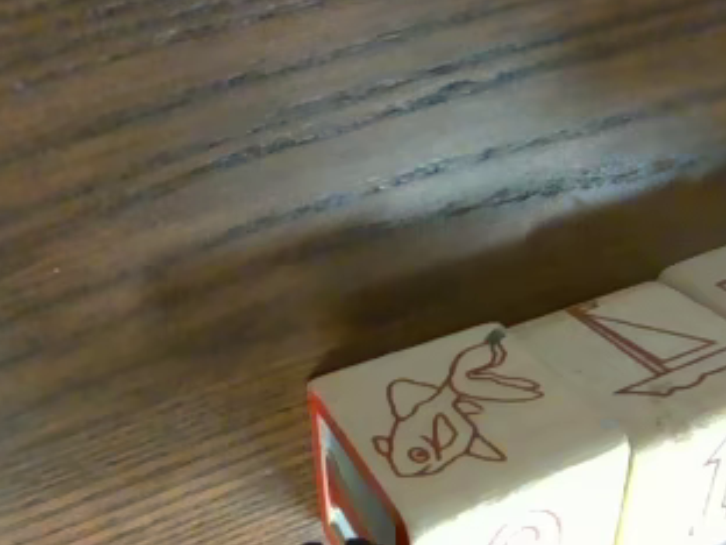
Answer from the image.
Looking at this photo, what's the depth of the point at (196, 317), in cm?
~9.2 cm
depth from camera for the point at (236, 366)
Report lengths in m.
~0.097 m
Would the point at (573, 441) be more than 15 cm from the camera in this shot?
no
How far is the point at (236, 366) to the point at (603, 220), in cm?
~5.9 cm
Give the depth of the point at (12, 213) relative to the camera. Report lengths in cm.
~7.7 cm
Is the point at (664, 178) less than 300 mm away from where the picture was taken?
yes
